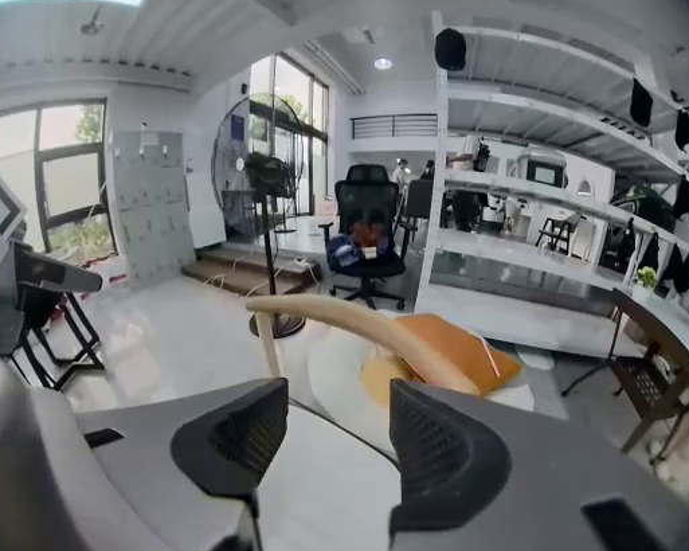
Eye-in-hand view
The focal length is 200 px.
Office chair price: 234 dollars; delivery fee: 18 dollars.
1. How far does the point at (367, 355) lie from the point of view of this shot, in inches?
34.8 inches
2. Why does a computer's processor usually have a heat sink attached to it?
A heat sink draws heat away from the processor so it doesn't overheat.
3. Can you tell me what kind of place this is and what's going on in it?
This is a bright, white-walled indoor space with large windows, grey lockers and tall white shelving. A black office chair and a large standing fan are in the middle, and a curved wooden chair with an orange cushion is close to the camera. A few people can be seen in the background.
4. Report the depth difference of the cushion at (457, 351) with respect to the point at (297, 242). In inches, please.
-84.3 inches
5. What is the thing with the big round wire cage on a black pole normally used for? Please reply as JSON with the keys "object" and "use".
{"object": "standing fan", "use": "moving air to cool a room"}
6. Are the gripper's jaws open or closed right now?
The gripper is open.
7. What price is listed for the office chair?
The office chair is listed at 234 dollars.
